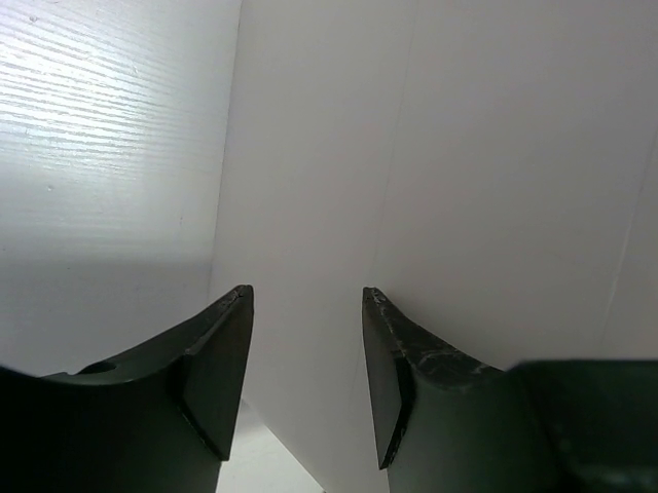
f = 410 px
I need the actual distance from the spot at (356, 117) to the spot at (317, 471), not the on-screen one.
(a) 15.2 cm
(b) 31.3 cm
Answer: (a) 15.2 cm
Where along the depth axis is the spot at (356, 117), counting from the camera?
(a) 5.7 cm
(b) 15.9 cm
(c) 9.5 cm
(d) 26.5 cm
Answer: (b) 15.9 cm
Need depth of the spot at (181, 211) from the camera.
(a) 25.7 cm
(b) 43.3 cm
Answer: (a) 25.7 cm
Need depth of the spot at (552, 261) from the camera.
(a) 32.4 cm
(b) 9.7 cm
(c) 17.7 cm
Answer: (b) 9.7 cm
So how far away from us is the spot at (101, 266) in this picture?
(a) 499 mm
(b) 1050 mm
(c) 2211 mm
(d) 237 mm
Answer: (d) 237 mm
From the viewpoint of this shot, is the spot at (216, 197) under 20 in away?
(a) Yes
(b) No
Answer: (a) Yes
